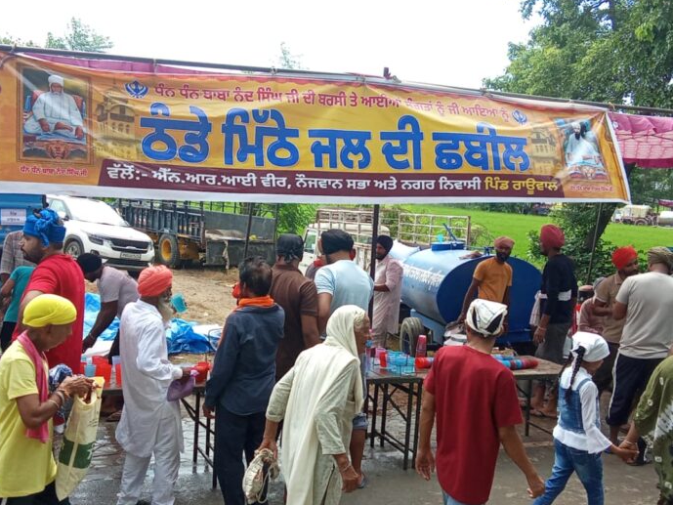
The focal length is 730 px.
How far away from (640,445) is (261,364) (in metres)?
4.12

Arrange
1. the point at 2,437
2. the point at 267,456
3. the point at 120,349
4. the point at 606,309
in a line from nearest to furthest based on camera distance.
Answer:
1. the point at 2,437
2. the point at 267,456
3. the point at 120,349
4. the point at 606,309

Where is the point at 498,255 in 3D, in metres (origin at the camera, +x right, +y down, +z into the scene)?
(1.76, 0.03, 8.00)

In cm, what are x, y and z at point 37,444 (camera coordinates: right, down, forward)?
(-140, 90, 338)

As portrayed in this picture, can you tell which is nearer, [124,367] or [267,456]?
[267,456]

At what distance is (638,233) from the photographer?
145 feet

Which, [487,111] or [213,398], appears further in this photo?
[487,111]

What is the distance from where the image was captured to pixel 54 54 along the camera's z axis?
5114mm

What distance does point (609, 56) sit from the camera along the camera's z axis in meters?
14.9

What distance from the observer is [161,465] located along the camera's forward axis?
15.7ft

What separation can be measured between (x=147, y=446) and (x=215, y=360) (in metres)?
0.82

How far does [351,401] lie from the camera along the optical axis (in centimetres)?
387

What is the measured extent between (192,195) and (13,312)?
2.08 m

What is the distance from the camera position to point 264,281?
452 centimetres

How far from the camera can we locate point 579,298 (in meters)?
10.5

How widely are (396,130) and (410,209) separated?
24.5 m

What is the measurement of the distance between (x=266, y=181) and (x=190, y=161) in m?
0.57

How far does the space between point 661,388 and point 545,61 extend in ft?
47.0

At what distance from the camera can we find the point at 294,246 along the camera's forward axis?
17.9 feet

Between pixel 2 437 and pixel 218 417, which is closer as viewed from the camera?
pixel 2 437

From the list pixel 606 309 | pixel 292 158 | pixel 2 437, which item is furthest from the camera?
pixel 606 309

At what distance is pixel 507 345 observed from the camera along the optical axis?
9357mm

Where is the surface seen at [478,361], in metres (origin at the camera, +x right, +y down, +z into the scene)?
(0.69, 0.53, 3.54)
